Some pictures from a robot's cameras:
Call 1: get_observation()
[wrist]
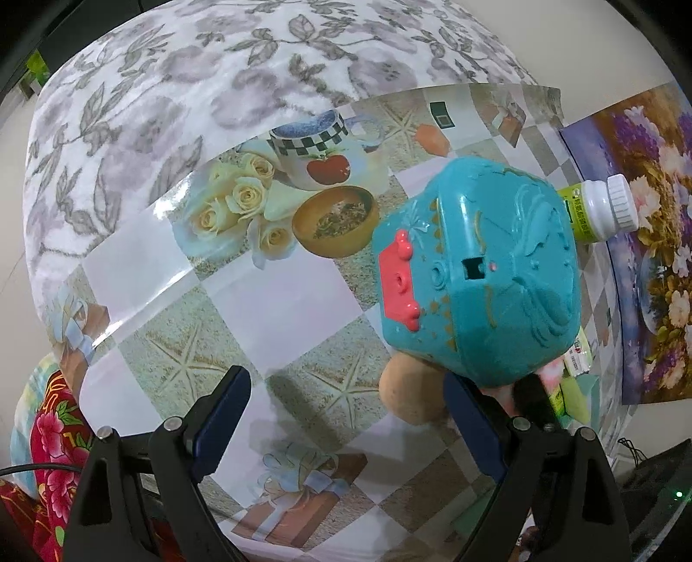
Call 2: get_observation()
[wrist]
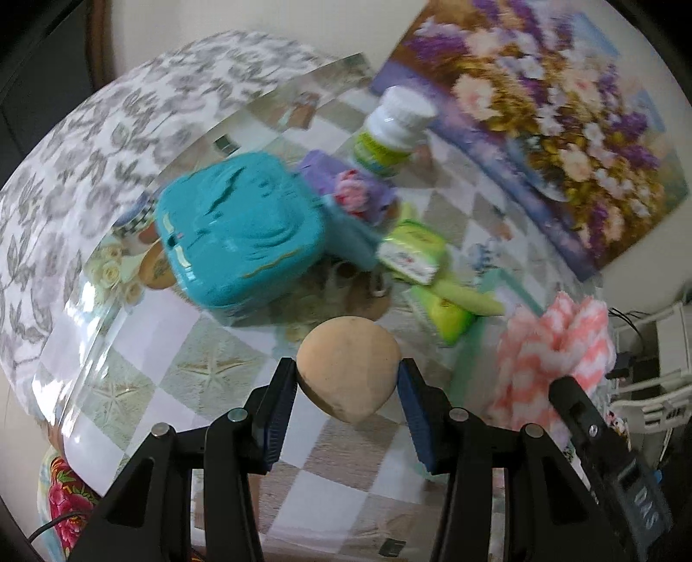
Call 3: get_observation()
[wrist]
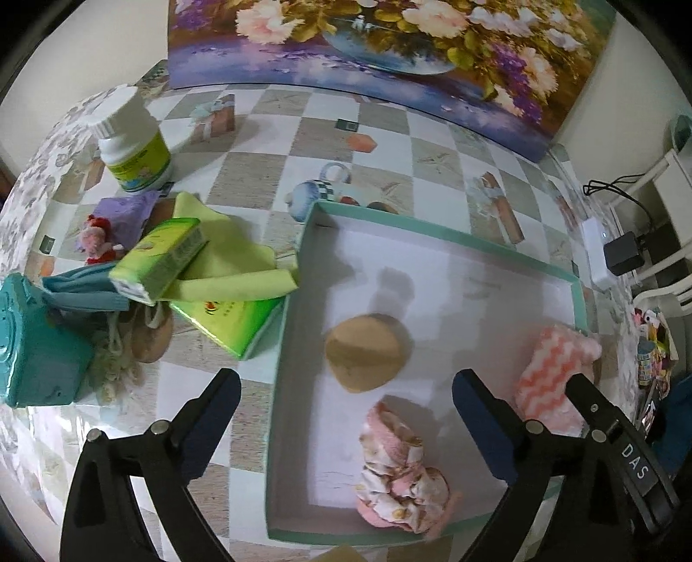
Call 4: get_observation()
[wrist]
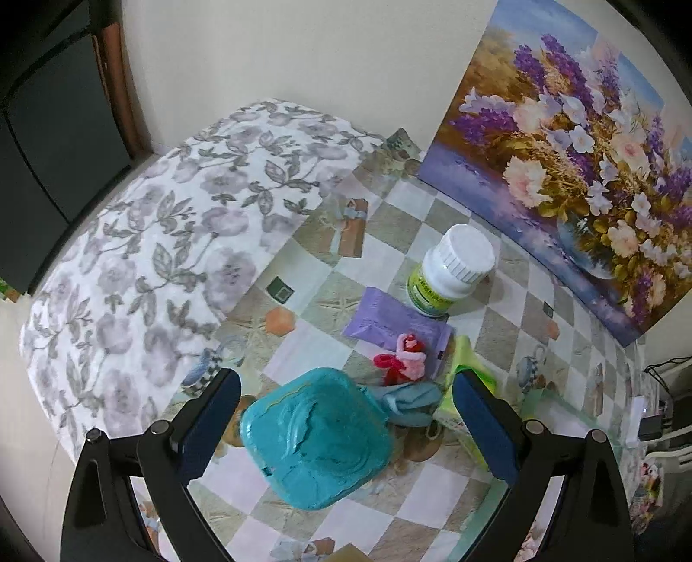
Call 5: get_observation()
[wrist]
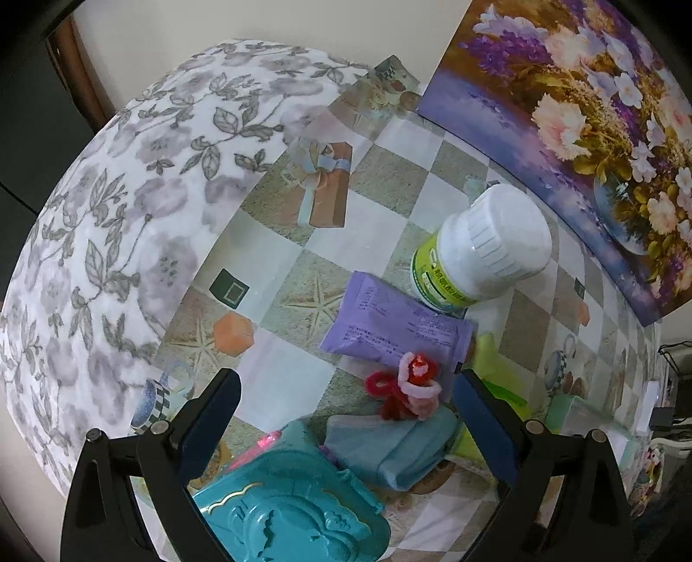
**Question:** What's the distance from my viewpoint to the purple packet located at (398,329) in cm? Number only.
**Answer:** 17.8

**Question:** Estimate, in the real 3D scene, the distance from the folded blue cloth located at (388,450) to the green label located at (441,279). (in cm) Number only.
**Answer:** 10.5

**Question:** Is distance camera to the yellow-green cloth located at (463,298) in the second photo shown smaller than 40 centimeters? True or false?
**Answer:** true

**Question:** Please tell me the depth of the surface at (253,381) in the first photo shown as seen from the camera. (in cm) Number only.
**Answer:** 13.2

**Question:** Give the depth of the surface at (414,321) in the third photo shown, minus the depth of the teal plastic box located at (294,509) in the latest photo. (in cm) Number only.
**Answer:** 11.4

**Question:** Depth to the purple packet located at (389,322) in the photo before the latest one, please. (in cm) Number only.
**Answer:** 25.5

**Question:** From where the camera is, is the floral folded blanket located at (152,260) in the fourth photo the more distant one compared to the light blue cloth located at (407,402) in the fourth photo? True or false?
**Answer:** true

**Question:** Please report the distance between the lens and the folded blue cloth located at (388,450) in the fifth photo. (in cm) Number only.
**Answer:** 12.6

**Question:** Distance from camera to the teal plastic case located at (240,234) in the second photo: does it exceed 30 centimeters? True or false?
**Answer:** false

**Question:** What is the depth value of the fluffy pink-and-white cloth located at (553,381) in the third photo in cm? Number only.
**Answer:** 15.4

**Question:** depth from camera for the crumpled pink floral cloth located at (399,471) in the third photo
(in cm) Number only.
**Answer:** 13.9

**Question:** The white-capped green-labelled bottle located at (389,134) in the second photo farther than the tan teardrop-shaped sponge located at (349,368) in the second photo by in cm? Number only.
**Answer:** 9.6

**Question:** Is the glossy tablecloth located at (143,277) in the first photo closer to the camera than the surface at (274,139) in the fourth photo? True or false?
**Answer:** true

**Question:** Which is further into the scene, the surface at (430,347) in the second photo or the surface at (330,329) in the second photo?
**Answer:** surface at (430,347) in the second photo

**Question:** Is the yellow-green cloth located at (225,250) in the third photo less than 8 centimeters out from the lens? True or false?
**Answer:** false

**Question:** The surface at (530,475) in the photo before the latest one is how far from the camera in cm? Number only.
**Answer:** 4.5

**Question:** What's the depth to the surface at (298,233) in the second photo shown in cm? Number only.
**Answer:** 12.8

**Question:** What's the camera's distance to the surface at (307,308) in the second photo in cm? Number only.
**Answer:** 21.0

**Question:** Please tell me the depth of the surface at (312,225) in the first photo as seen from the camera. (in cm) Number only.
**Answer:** 14.1

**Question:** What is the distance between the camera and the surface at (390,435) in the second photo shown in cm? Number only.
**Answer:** 20.1

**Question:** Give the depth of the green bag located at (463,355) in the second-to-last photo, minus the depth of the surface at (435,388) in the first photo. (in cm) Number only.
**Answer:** 13.3

